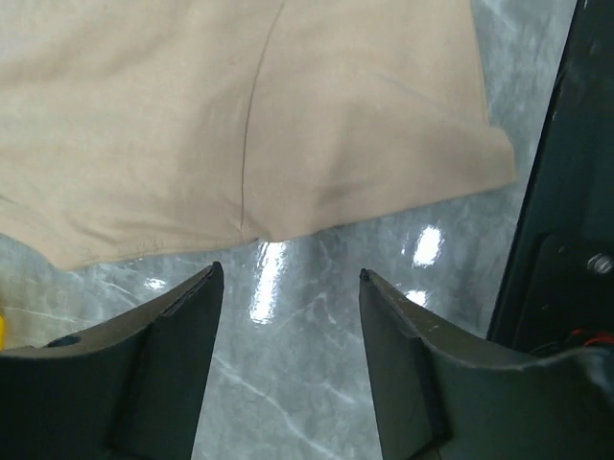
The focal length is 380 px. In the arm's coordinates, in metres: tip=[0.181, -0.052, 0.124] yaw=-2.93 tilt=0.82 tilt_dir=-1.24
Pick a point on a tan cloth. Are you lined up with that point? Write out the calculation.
Tan cloth: pixel (241, 115)
Going straight down, the gripper lands at: (321, 246)
Offset right in the image ≈ -0.059 m
Offset up in the image ≈ 0.093 m
Image right, in the arm's axes = (cos(yaw), sin(yaw)) = (cos(-2.93), sin(-2.93)) = (-0.978, -0.210)
Image up, in the arm's axes = (-sin(yaw), cos(yaw)) = (0.210, -0.978)
Move = offset right × image right + offset up × image up = -0.059 × (-0.978, -0.210) + 0.093 × (0.210, -0.978) = (0.077, -0.079) m
Target = tip + move = (0.181, -0.052) + (0.077, -0.079) = (0.258, -0.131) m
Length of the move = √(0.077² + (-0.079)²) = 0.110 m
Lined up (within 0.02 m)? 0.110 ≥ 0.02, so no
